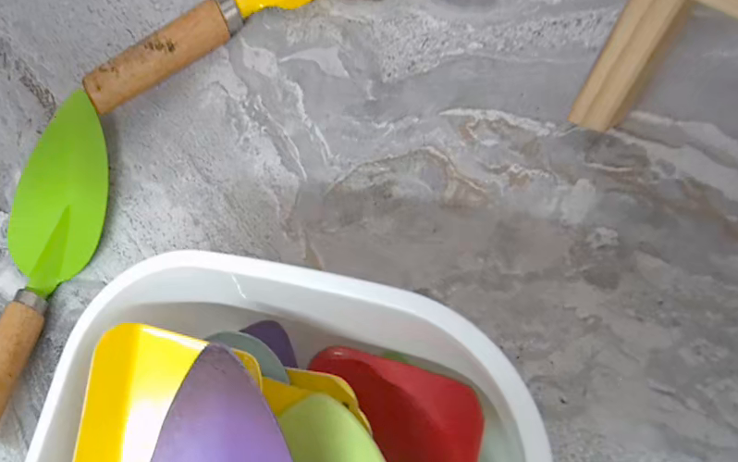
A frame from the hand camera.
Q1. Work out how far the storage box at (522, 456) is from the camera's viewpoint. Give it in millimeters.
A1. Approximately 169 millimeters.

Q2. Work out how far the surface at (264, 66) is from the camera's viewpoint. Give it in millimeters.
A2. Approximately 321 millimeters.

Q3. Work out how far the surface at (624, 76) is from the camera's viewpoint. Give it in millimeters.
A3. Approximately 239 millimeters.

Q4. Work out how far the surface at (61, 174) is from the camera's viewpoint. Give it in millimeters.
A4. Approximately 318 millimeters.

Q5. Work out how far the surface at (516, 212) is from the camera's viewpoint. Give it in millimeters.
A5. Approximately 263 millimeters.

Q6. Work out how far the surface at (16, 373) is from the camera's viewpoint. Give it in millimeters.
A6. Approximately 272 millimeters.

